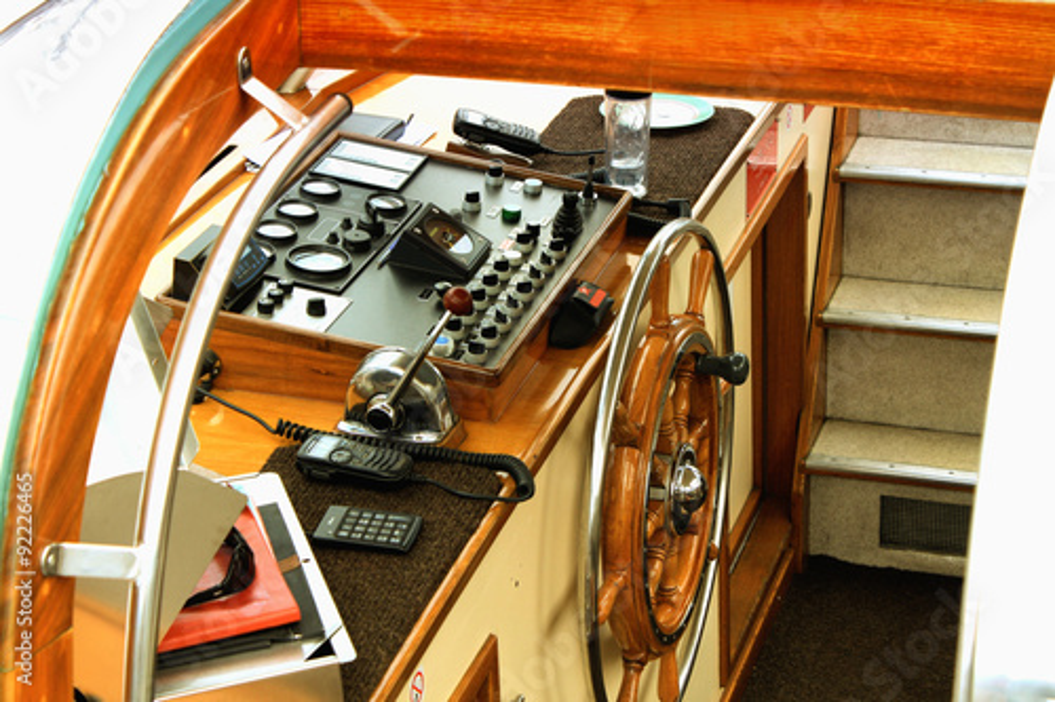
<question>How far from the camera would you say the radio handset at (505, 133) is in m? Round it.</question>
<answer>3.0</answer>
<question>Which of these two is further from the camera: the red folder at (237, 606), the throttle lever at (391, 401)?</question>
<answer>throttle lever</answer>
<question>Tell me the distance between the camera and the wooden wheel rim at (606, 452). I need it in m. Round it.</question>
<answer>2.5</answer>
